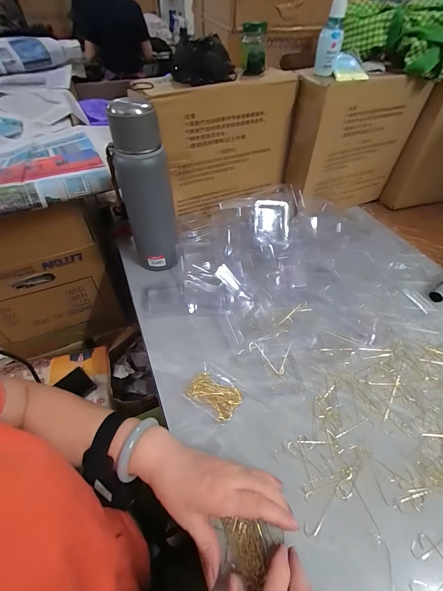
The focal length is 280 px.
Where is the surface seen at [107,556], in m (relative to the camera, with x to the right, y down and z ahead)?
(-0.108, 0.246, 0.263)

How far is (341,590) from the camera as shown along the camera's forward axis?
0.265 metres

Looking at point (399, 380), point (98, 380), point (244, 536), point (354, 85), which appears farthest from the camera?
point (98, 380)

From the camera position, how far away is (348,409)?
0.377 metres

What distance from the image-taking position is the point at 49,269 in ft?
2.057

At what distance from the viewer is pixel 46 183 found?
0.450 metres

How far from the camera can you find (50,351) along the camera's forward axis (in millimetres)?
813

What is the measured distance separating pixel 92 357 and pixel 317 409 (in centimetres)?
58.5

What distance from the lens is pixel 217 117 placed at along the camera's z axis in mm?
488

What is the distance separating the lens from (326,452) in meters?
0.342

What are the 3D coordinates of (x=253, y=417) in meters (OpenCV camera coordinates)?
(0.043, 0.162, 0.369)

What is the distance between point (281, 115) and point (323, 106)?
0.278ft

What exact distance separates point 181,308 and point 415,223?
2.100 ft

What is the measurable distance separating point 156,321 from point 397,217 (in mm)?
660

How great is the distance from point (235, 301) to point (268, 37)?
0.587 meters

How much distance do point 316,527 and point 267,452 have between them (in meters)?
0.083

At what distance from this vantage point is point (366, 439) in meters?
0.353

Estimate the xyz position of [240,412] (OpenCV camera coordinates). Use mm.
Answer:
(25, 157, 373)

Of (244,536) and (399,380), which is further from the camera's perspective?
(399,380)

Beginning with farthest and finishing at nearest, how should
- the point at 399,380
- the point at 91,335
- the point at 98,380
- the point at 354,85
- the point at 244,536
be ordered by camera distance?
1. the point at 91,335
2. the point at 98,380
3. the point at 354,85
4. the point at 399,380
5. the point at 244,536

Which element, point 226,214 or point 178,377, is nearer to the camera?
point 178,377

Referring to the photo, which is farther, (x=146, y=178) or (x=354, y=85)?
(x=354, y=85)

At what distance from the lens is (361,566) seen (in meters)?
0.277
